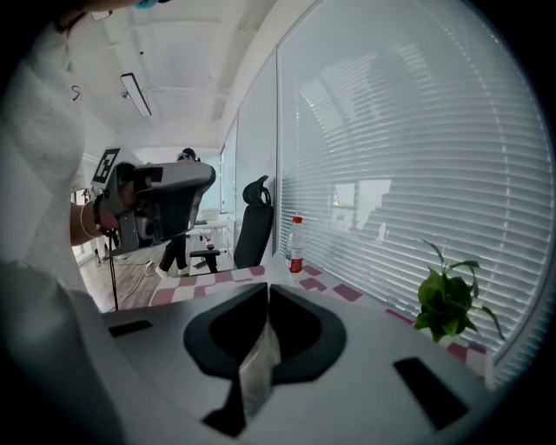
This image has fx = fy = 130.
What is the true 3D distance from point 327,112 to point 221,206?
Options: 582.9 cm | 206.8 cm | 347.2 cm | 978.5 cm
347.2 cm
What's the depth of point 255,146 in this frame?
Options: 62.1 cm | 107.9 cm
107.9 cm
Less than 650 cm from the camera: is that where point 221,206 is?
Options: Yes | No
Yes
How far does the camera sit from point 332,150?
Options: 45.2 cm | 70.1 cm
45.2 cm
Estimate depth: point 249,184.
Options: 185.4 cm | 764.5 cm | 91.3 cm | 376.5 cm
91.3 cm
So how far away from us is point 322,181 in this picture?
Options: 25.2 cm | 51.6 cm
51.6 cm
